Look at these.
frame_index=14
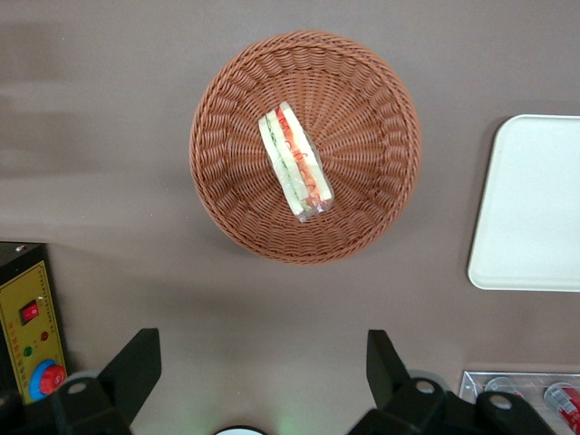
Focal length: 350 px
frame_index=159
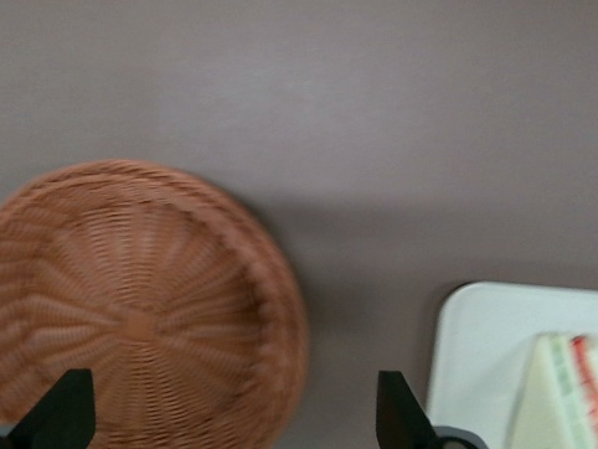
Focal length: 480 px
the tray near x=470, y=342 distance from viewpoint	0.436 metres
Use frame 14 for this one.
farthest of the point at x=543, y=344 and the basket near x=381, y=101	the point at x=543, y=344
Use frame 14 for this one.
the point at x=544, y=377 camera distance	0.615 metres
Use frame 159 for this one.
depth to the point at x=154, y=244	0.413 metres
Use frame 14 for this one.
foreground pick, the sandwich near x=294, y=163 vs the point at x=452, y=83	the sandwich near x=294, y=163
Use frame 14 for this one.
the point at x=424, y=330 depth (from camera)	0.590 metres
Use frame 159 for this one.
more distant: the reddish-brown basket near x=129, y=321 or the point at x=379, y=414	the reddish-brown basket near x=129, y=321
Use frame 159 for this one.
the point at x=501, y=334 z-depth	0.435 metres
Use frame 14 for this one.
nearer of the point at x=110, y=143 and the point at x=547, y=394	the point at x=110, y=143
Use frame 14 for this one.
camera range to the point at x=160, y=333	0.596 metres
